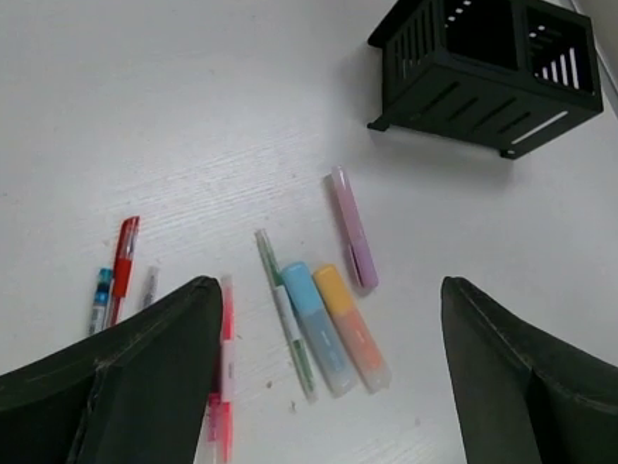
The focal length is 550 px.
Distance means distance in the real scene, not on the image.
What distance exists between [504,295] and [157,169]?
0.360 m

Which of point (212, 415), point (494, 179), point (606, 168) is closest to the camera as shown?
point (212, 415)

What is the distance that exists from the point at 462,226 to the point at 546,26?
0.213m

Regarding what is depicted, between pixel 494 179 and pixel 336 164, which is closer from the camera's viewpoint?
pixel 336 164

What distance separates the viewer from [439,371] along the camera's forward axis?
51.4 cm

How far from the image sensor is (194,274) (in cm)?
46.2

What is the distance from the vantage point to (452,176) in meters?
0.577

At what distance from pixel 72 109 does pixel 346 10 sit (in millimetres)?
296

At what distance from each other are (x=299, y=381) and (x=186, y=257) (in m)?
0.140

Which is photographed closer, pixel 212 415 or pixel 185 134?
pixel 212 415

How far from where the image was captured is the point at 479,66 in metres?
0.454

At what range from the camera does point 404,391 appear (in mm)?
497

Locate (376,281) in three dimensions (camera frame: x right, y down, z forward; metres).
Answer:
(0.062, 0.045, 0.505)

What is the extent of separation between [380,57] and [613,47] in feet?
1.284

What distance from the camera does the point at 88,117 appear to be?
1.522 ft

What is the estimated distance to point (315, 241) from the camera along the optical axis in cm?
50.5

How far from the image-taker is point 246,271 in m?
0.477

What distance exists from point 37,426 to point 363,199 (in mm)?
478

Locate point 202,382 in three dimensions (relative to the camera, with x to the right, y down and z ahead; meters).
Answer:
(-0.026, 0.037, 0.137)

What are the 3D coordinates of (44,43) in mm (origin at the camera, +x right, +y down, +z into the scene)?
(-217, -156, 468)

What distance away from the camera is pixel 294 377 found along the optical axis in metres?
0.469

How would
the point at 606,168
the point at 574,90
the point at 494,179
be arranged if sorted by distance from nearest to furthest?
the point at 574,90 < the point at 494,179 < the point at 606,168

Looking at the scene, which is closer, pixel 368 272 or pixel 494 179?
pixel 368 272
